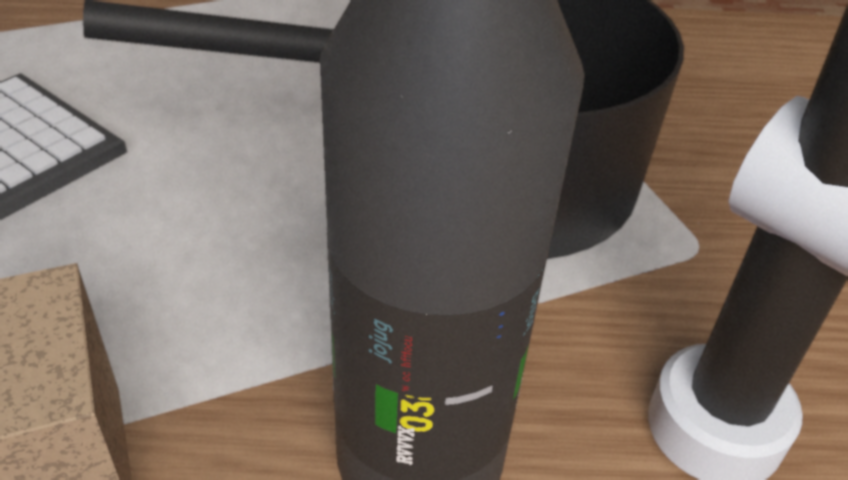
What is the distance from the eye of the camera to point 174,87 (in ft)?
2.202

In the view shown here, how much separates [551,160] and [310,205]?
1.068 ft

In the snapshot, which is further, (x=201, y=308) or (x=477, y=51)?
(x=201, y=308)

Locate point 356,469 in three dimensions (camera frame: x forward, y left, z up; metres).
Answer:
(0.396, 0.032, -0.108)

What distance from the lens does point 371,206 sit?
27.6 cm

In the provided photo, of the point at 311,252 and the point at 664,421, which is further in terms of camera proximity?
the point at 311,252

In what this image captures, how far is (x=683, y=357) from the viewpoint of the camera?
0.448 metres

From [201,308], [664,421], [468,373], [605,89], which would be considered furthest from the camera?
[605,89]

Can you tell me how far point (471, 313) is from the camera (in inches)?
11.92

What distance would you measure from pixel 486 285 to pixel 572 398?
197 mm

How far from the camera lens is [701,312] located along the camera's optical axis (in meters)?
0.521

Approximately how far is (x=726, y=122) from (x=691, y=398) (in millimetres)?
320

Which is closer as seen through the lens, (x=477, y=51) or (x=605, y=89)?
(x=477, y=51)

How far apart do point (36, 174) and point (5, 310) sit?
225 millimetres

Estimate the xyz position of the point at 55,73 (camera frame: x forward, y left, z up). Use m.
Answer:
(0.678, 0.298, 0.134)

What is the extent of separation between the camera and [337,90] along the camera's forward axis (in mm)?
261

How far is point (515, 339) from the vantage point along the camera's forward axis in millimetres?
332

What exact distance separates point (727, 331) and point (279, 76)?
1.425 ft

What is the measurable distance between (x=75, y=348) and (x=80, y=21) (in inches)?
18.91

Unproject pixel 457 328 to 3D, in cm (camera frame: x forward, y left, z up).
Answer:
(30.7, -1.2, -3.2)

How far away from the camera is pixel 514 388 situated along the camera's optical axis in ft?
1.194

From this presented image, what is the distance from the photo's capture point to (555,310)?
51.6 centimetres

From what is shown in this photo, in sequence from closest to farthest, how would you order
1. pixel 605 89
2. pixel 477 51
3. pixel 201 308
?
pixel 477 51 < pixel 201 308 < pixel 605 89
